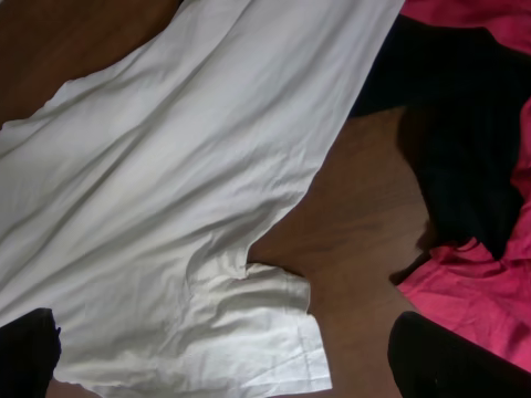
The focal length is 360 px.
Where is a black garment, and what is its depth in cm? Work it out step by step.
Location: (444, 67)
Opposite edges: (428, 210), (457, 29)
Span in the image = √((457 − 428)² + (210 − 29)²) = 183 px
Physical span ≈ 15.6 cm
Distance from the camera = focal length × physical span ÷ span in the image = 360 × 15.6 ÷ 183 = 30.7 cm
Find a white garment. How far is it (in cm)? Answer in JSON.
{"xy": [95, 216], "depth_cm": 41.9}
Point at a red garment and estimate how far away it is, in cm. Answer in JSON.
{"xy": [506, 302], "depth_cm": 30.6}
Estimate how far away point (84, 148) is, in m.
0.414
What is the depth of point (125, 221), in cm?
41.2
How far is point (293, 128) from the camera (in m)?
0.349
